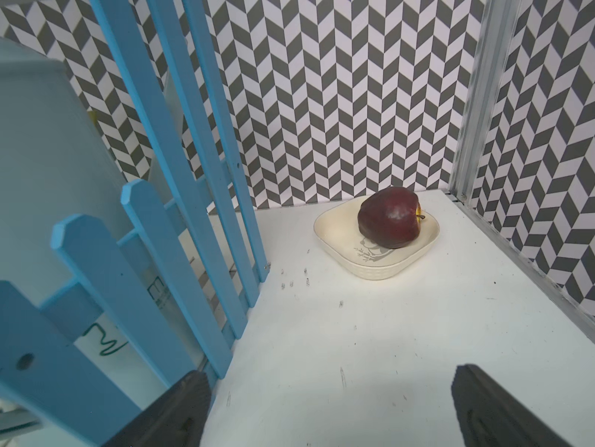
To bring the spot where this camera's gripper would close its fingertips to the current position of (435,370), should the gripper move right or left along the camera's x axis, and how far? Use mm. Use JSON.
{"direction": "right", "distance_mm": 111}

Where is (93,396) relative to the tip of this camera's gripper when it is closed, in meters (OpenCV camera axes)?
(-0.099, 0.019, 0.019)

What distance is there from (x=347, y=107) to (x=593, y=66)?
27.5 centimetres

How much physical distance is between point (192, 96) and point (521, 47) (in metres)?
0.422

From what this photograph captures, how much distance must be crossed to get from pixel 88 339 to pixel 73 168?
8.7cm

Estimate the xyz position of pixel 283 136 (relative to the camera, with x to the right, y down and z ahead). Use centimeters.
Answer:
(-2.3, -14.1, 44.2)

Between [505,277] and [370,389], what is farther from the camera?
[505,277]

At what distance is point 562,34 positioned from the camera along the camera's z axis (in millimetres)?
277

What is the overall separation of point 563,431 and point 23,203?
34.8 centimetres

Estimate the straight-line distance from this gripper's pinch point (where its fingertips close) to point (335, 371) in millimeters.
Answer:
143

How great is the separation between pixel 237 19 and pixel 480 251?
1.468 ft

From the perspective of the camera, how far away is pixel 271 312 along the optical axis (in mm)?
275

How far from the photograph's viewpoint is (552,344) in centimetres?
21.8

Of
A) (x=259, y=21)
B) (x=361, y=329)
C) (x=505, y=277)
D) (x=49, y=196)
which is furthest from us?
(x=259, y=21)

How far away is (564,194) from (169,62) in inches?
16.62

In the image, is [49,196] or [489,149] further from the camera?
[489,149]

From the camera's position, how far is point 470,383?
0.252ft

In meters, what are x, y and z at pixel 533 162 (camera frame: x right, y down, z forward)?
(0.314, -0.076, 0.326)

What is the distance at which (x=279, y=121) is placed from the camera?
1.413ft

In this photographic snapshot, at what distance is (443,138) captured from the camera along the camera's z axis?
1.435 feet

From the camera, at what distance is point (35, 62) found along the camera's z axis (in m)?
0.132

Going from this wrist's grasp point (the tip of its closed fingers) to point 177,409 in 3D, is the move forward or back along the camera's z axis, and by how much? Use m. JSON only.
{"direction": "back", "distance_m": 0.022}

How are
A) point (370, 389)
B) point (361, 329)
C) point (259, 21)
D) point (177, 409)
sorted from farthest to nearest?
point (259, 21)
point (361, 329)
point (370, 389)
point (177, 409)

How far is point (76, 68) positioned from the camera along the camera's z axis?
0.377 meters

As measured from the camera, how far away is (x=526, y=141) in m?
0.335

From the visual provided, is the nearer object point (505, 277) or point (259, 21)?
point (505, 277)

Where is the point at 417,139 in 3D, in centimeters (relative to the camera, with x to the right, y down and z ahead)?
(21.2, -13.8, 43.9)
